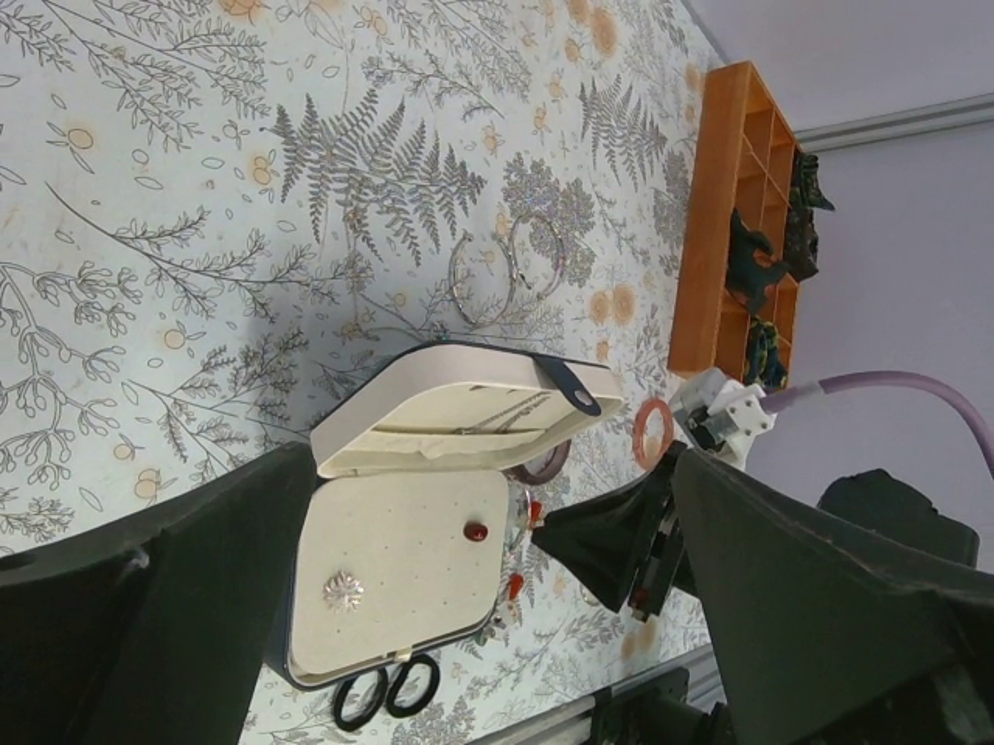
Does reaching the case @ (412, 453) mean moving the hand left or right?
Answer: Left.
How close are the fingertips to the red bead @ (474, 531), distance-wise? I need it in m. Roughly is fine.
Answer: About 0.24m.
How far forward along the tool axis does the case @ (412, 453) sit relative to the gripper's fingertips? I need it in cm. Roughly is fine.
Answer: About 11cm.
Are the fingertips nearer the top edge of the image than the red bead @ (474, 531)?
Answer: Yes.
